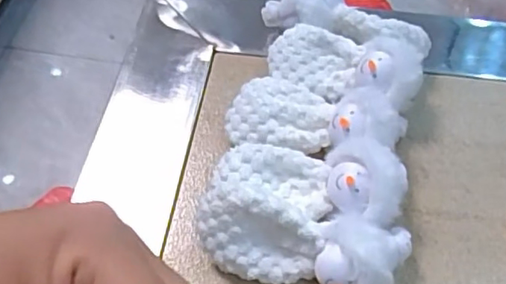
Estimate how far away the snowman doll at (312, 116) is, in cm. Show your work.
Endpoints: (230, 107), (406, 128)
Actual span ≈ 9.1 cm
Apparent span = √((406 - 230)² + (128 - 107)²) = 177 px
Focal length ≈ 550 px
Distance = focal length × actual span / apparent span = 550 × 9.1 / 177 = 28.3 cm
